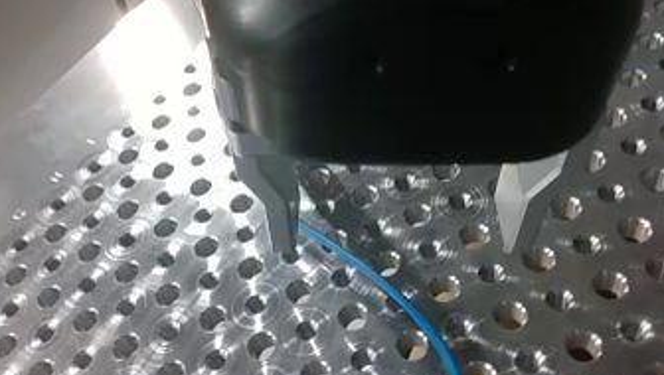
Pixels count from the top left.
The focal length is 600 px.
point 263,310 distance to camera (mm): 185
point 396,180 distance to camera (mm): 203
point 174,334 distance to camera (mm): 188
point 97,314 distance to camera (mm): 200
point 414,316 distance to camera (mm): 169
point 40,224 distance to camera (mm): 234
